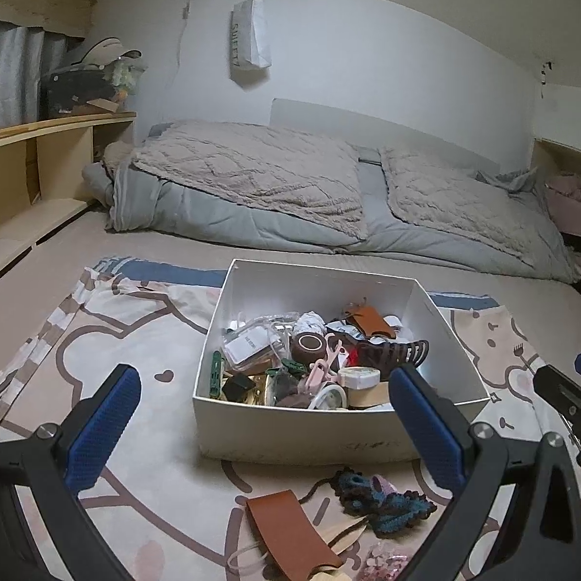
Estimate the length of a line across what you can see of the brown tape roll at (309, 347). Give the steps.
Real size ≈ 4.3 cm
Opposite edges: (291, 349), (326, 349)
Size in the image = 326 − 291 = 35 px
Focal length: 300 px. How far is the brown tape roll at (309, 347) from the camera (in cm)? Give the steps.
Distance from the camera = focal length × real size / size in the image = 300 × 4.3 / 35 = 36.9 cm
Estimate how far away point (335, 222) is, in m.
0.786
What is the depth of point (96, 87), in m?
0.746
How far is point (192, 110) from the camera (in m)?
1.002
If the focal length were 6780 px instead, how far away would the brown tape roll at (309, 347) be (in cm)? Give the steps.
Distance from the camera = focal length × real size / size in the image = 6780 × 4.3 / 35 = 833.0 cm
